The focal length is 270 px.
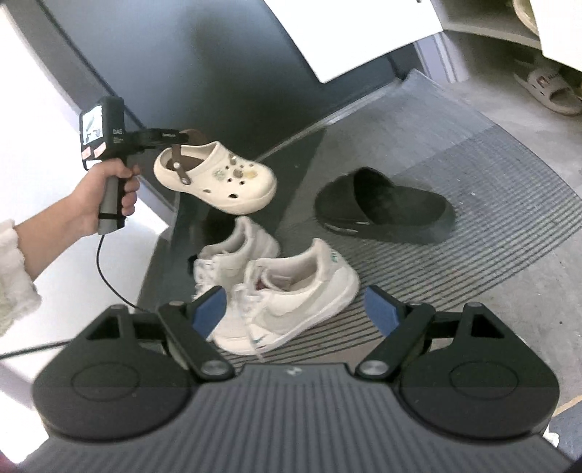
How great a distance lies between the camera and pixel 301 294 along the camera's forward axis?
34.0cm

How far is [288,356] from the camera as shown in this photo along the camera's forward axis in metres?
0.381

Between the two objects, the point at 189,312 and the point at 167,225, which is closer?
the point at 189,312

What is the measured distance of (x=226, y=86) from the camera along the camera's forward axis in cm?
76.1

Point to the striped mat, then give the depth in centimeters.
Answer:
(491, 226), 32.5 centimeters

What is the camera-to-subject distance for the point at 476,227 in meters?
0.340

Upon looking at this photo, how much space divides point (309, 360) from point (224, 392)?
1.148ft

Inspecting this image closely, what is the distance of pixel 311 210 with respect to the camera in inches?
22.90

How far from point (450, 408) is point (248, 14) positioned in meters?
0.905

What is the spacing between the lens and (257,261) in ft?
1.262

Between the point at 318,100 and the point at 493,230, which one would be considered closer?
the point at 493,230

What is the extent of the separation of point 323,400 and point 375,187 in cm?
44.9

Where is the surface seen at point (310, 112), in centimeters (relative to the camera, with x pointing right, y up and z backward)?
(4.7, 38.3, -84.3)

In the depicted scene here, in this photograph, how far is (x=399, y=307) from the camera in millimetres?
93

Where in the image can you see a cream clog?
[218, 177]

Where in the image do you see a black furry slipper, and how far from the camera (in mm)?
(386, 207), 431 mm

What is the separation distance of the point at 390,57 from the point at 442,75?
20.6 centimetres

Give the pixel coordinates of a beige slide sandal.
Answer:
(549, 89)

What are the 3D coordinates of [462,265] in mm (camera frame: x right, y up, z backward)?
(228, -50, -320)

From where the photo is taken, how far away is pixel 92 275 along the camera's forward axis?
55.9 centimetres

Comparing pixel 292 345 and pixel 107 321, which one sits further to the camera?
pixel 292 345
